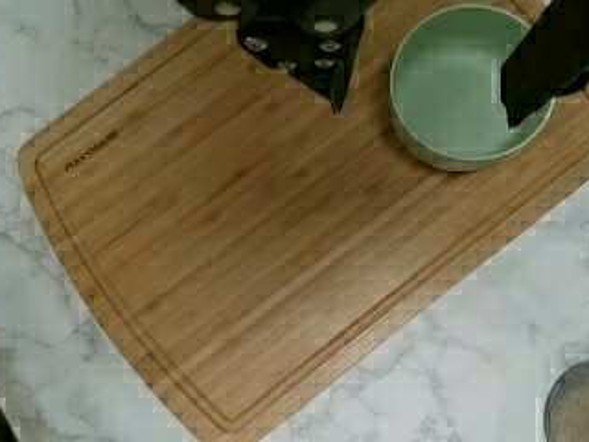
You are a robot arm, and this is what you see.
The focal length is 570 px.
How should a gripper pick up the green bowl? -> Pinch the side wall at the rim gently and keep the bowl level while lifting.
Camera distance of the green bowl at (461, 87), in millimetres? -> 440
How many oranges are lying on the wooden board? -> None
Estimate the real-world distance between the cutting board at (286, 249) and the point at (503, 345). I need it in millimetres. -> 180
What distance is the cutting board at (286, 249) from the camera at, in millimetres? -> 438
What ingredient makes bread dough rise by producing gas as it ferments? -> Yeast
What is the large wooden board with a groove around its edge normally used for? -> Chopping and slicing food
